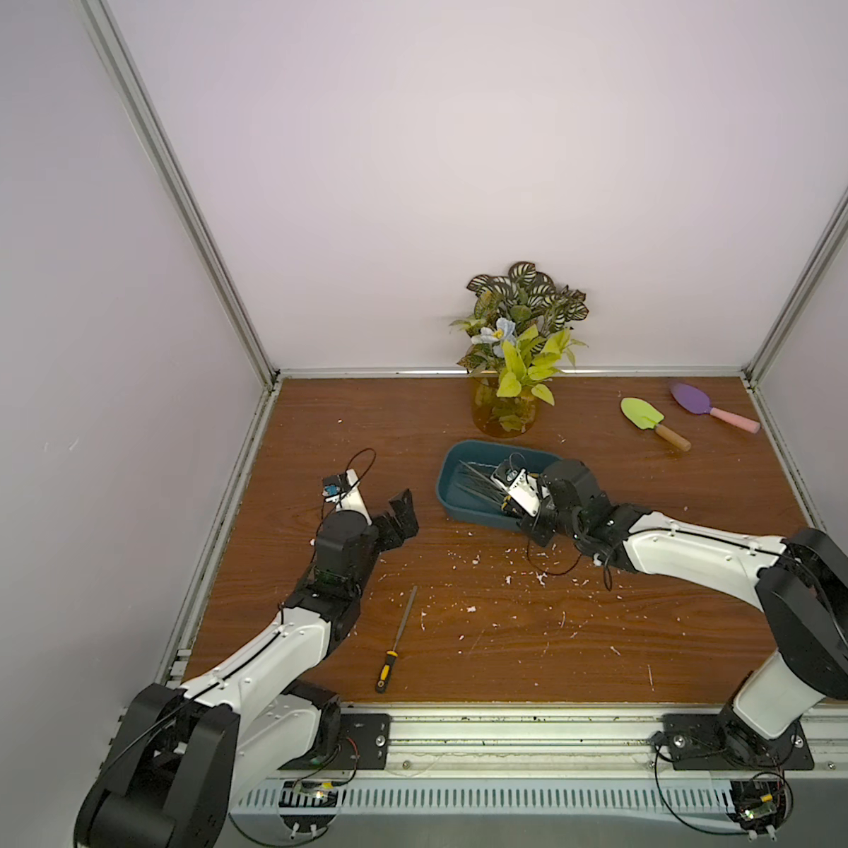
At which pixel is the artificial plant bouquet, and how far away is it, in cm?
(520, 333), 98.7 cm
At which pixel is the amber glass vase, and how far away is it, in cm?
(503, 418), 112.2 cm
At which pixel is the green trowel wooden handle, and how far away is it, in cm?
(642, 413), 116.1 cm
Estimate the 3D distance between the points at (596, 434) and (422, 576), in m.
0.48
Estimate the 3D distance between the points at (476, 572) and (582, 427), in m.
0.41
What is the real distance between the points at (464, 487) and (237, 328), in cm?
61.3
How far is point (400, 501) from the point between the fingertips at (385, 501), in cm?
9.7
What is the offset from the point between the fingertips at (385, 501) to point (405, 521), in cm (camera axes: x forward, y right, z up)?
-8.7, 4.7, -1.8
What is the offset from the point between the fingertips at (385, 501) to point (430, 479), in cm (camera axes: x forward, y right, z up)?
9.1, 6.7, 2.7
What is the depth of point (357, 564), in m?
0.68
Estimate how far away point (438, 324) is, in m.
1.01
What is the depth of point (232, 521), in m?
1.01
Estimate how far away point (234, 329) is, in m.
1.13
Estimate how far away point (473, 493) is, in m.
1.02
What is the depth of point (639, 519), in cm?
64.8
